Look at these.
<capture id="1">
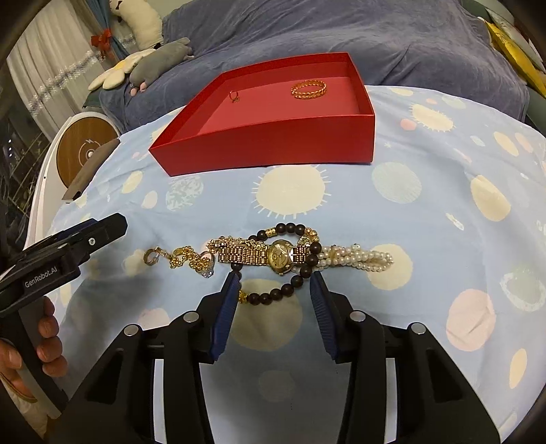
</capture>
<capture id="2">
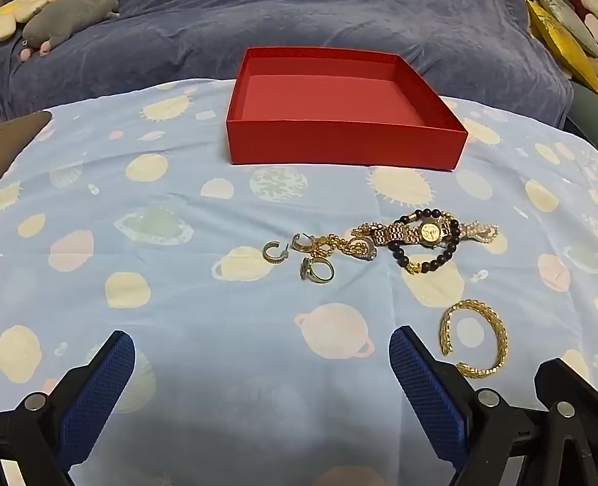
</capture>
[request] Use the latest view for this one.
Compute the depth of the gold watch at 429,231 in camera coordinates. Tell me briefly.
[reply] It's about 247 millimetres away.
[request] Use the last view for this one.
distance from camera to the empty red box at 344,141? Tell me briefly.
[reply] I'd estimate 284 millimetres.
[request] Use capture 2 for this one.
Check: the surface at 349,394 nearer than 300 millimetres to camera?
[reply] Yes.
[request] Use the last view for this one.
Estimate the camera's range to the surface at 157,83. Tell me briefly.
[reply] It's about 765 millimetres away.
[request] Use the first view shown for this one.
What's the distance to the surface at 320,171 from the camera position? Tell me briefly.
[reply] Roughly 181 millimetres.
